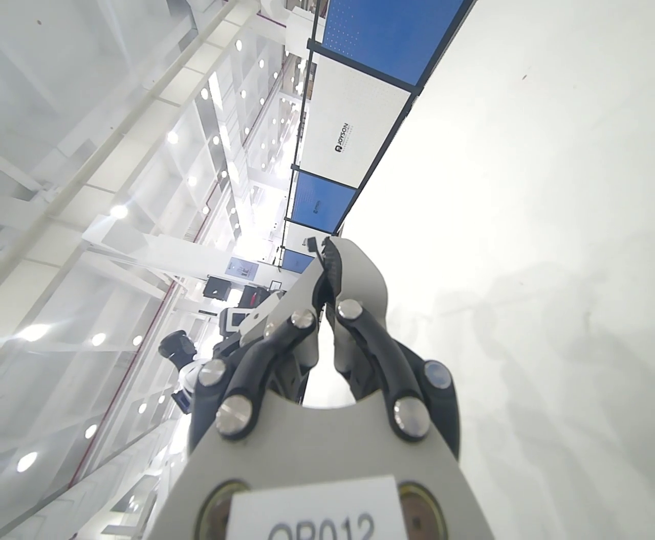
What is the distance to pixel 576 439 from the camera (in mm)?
90

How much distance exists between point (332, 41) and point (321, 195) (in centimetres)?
176.3

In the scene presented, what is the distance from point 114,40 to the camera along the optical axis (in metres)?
4.516

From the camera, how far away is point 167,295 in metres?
6.368

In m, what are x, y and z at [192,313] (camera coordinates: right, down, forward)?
(-3.966, 1.580, 6.511)

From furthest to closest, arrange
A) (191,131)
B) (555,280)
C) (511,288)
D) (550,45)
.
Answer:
1. (191,131)
2. (550,45)
3. (511,288)
4. (555,280)

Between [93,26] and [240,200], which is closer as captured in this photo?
[93,26]

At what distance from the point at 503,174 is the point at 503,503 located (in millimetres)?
189

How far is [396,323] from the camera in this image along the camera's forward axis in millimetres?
246

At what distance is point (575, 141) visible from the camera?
0.124m

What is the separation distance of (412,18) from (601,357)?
244.4 centimetres

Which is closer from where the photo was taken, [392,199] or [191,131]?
[392,199]

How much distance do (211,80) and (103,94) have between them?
2561 millimetres

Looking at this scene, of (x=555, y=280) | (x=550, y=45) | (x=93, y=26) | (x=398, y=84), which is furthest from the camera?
(x=93, y=26)

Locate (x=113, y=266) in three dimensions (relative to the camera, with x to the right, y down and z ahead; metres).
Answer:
(-5.001, 0.190, 5.194)

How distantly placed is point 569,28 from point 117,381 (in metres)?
8.655

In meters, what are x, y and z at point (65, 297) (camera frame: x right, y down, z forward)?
(-5.200, 0.764, 4.408)

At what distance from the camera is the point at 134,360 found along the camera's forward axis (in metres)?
5.902

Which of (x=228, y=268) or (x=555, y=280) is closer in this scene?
(x=555, y=280)

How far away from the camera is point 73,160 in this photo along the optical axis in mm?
4428

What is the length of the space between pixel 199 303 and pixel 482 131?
7627 millimetres

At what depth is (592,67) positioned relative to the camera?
0.410ft

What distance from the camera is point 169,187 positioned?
6.002 m
